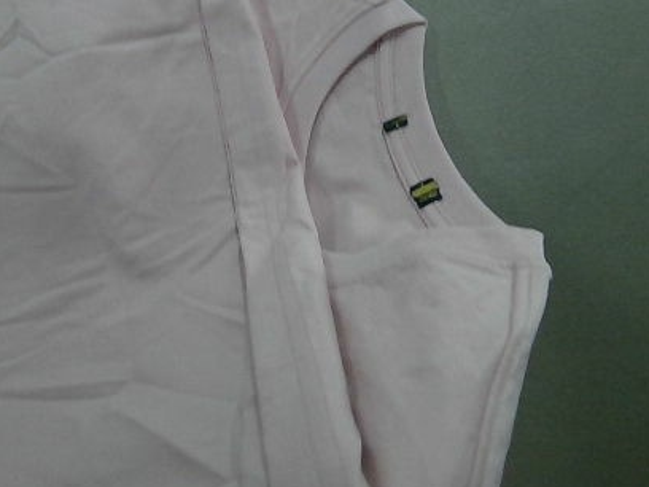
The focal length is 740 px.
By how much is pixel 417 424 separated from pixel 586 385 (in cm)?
10.2

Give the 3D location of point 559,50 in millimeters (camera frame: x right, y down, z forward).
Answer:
(118, -98, 367)

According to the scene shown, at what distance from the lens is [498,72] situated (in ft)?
1.204

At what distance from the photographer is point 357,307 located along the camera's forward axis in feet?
1.018

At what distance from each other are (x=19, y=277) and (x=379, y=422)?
18.8 centimetres

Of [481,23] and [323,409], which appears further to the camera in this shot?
[481,23]

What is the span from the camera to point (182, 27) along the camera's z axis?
37.5 cm

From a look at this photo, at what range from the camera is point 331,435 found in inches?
10.93

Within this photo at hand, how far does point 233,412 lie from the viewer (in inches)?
12.26

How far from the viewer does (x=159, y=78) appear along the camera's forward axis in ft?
1.211

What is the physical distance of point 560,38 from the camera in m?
0.369

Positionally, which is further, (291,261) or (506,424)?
(291,261)

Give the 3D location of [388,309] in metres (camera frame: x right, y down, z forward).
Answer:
(0.027, 0.027, 0.305)

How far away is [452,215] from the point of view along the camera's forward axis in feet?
1.101

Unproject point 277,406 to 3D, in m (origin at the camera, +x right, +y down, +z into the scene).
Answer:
(-0.018, 0.064, 0.292)

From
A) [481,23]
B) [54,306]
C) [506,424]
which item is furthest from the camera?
[481,23]

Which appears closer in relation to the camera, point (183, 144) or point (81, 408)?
point (81, 408)

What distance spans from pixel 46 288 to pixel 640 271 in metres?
0.275

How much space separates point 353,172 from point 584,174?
11.0cm

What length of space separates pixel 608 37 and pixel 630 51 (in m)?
0.013

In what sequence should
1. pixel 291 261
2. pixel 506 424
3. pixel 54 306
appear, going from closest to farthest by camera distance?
1. pixel 506 424
2. pixel 291 261
3. pixel 54 306

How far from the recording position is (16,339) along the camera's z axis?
34.0 cm
